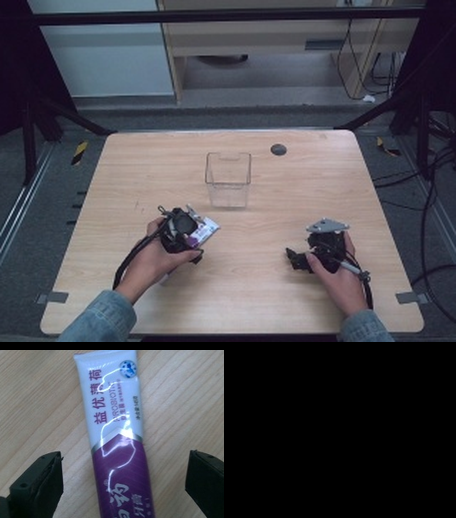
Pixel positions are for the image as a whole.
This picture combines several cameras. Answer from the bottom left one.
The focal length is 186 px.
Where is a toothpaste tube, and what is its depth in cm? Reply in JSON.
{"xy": [121, 465], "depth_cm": 11.1}
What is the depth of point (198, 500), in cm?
8.7
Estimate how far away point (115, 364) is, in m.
0.124
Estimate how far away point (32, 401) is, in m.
0.144
